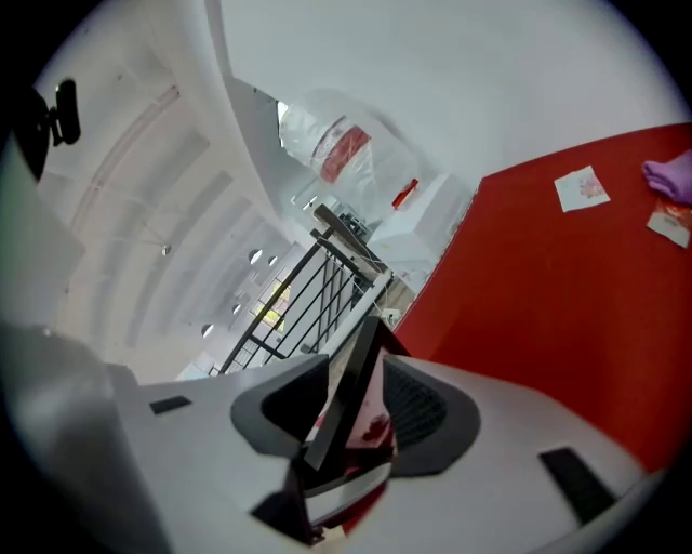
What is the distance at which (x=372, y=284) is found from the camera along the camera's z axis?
2163 millimetres

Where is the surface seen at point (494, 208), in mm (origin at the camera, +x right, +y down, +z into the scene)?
(320, -151, 279)

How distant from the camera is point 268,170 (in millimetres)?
1859

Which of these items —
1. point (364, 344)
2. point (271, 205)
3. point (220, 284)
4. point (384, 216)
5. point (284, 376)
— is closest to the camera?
point (284, 376)

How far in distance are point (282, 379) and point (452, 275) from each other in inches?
12.47

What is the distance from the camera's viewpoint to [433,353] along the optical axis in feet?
0.705

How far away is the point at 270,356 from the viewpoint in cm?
185.1

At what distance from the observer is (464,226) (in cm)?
33.8

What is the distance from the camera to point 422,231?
0.372 meters

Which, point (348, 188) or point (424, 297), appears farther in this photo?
point (348, 188)

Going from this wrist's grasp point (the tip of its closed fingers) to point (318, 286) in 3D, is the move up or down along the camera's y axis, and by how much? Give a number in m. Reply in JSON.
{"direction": "down", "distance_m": 0.111}

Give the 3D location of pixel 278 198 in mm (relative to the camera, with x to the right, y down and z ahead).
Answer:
(-1391, -1489, 2827)

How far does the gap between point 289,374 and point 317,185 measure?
5.157 meters

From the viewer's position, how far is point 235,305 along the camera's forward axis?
15.407 feet

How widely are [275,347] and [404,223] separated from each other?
2.273 metres

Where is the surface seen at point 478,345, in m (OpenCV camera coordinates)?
(0.163, 0.089, 0.168)

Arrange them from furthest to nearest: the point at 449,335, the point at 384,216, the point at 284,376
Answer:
the point at 384,216
the point at 449,335
the point at 284,376

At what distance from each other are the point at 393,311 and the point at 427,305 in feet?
4.468

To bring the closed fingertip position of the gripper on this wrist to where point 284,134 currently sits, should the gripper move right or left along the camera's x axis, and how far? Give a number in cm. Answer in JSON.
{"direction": "left", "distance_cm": 19.1}

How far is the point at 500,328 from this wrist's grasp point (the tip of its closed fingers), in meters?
0.200

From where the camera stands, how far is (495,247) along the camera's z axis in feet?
0.757

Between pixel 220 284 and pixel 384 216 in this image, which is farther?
pixel 220 284

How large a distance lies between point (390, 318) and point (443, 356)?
1.412 meters

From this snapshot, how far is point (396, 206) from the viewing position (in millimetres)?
434

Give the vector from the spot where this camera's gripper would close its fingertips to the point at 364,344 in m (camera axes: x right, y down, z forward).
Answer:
(0.018, 0.001, 0.016)

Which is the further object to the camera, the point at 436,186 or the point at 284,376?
the point at 436,186

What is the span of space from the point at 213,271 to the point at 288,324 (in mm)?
4040
